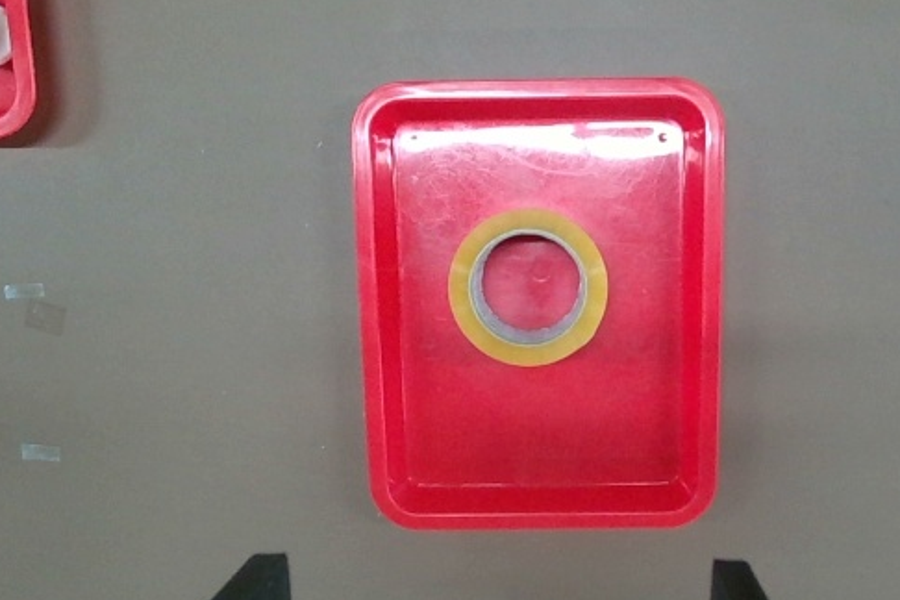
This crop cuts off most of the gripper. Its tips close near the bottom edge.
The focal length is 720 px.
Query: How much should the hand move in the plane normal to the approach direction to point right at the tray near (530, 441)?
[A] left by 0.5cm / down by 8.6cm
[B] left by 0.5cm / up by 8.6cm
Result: A
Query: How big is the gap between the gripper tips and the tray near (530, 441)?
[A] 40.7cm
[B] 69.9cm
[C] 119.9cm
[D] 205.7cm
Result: A
